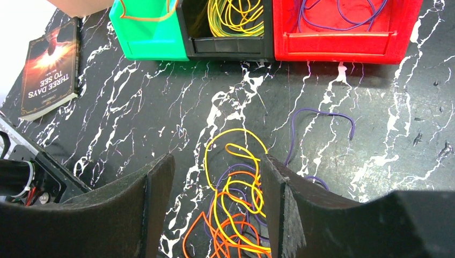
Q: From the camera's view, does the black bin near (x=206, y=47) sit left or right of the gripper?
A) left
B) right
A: A)
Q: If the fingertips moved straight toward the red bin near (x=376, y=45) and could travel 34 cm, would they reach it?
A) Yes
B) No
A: A)
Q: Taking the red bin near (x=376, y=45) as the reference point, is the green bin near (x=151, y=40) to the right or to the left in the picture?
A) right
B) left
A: B)
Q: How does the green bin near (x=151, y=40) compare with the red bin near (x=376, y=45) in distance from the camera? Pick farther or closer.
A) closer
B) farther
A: B)
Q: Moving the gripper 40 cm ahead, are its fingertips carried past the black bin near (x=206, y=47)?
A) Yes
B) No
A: A)
